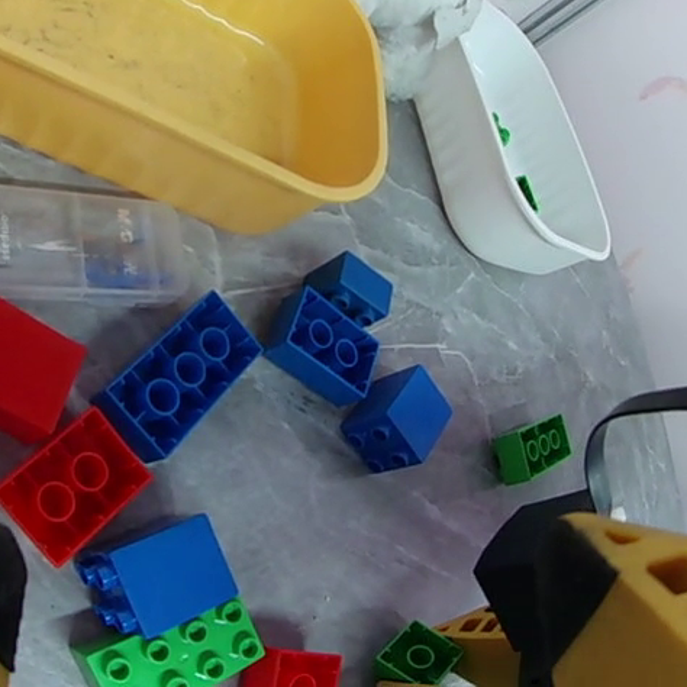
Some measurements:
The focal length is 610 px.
From the camera's view, the yellow tub at x=113, y=119 is located, with respect to the hand, on the left.
Since the yellow tub at x=113, y=119 won't move, the white tub at x=476, y=170 must go to the left in the image to meet it.
In distance from the camera, the white tub at x=476, y=170 compared with the yellow tub at x=113, y=119 is farther.
